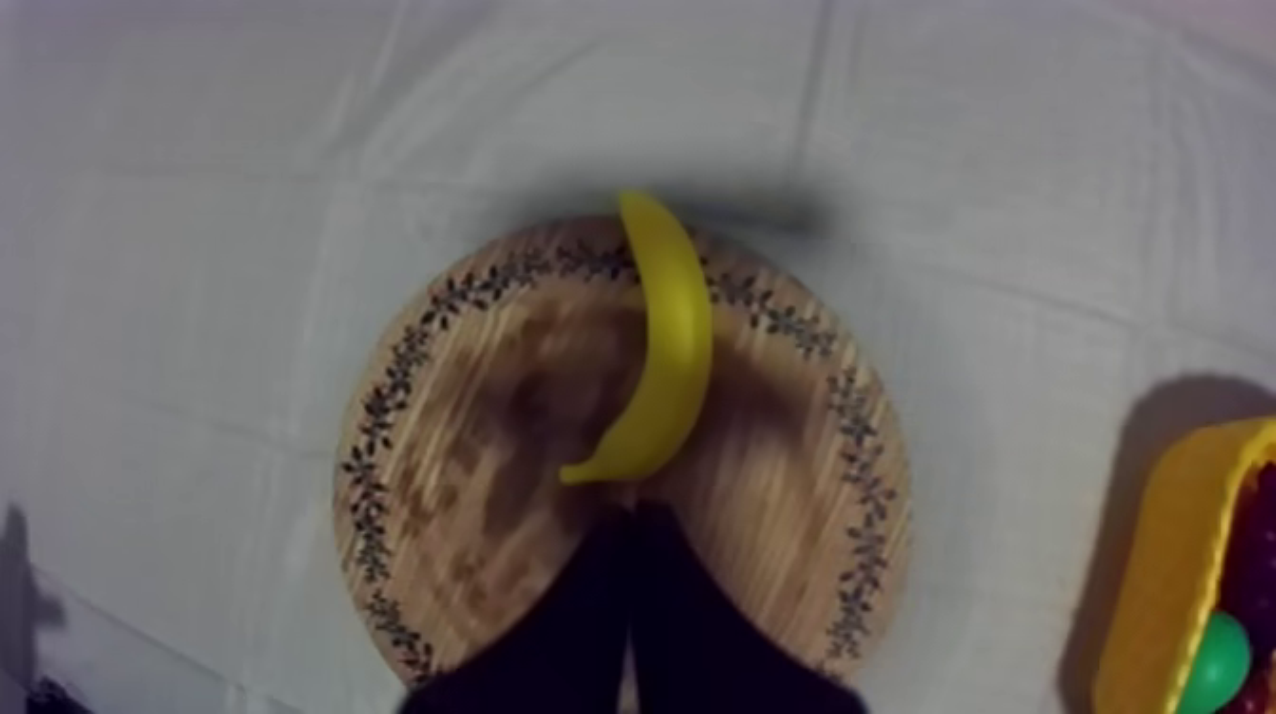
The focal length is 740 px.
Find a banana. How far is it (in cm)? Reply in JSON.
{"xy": [644, 437], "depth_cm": 34.6}
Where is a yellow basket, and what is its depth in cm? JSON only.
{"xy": [1202, 477], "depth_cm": 27.3}
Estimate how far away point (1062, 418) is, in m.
0.36
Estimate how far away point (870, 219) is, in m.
0.37
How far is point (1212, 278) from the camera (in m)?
0.35
